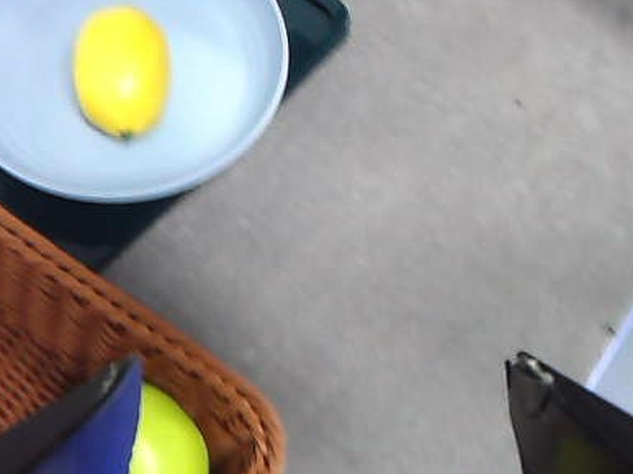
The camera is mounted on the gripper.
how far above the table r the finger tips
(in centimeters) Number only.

27.7

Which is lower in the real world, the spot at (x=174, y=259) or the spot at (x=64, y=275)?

spot at (x=174, y=259)

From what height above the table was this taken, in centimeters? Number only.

40.0

